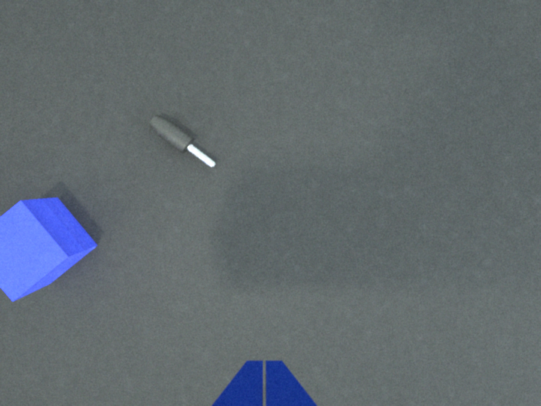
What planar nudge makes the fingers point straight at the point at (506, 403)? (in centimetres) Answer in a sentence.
Centering the claw on the point at (506, 403) means moving it 14.5 cm right and 6.2 cm down.
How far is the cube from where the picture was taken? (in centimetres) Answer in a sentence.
The camera's distance to the cube comes out to 20.1 cm.
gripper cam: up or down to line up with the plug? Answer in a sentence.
To point straight at the plug, the robot's hand shifts in its camera picture up.
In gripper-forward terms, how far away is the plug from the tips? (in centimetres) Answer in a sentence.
Along the gripper's pointing direction, the plug lies ahead of the fingertips by 7.1 cm.
